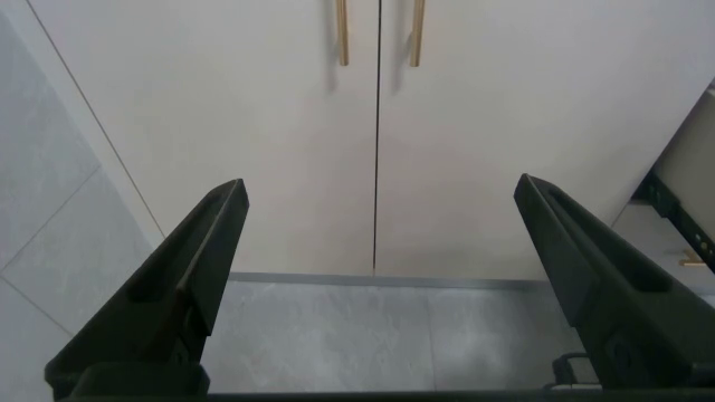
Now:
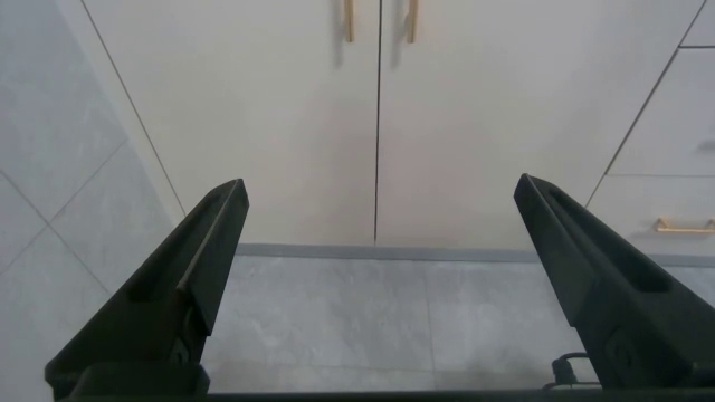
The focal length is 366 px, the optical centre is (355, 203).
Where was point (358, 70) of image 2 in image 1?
[354, 95]
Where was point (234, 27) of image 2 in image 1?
[211, 47]
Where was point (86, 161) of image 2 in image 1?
[48, 196]
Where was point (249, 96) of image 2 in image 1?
[232, 122]
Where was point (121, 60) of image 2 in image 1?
[85, 83]
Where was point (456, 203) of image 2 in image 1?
[463, 233]
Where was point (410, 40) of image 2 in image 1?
[414, 64]
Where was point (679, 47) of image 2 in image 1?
out of view
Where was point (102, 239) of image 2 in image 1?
[69, 281]
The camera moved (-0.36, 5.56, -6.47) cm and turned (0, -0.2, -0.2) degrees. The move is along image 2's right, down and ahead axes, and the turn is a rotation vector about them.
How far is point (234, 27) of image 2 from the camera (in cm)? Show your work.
Match in image 1: (211, 47)
Lens distortion: small
With the camera's turn undone = (211, 47) rotated by (0, 0.2, 0.2) degrees = (213, 47)
Parallax in x = 213 − 234 = -21 px
Pixels from centre = 213 − 355 = -142 px
Depth = (focal length × move right − pixels from centre × move ahead) ÷ parallax = (366 × (-0.36) − (-142) × (-6.47)) ÷ (-21) = (-131.76 − 918.74) ÷ (-21) = -1050.5 ÷ (-21) = 50.0 cm
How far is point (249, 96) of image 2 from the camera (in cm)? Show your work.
Match in image 1: (232, 122)
Lens distortion: small
With the camera's turn undone = (232, 122) rotated by (0, 0.2, 0.2) degrees = (234, 122)
Parallax in y = 122 − 96 = 26 px
Pixels from centre = 122 − 203 = -81 px
Depth = (focal length × move down − pixels from centre × move ahead) ÷ parallax = (366 × 5.56 − (-81) × (-6.47)) ÷ 26 = (2034.96 − 524.07) ÷ 26 = 1510.89 ÷ 26 = 58.1 cm
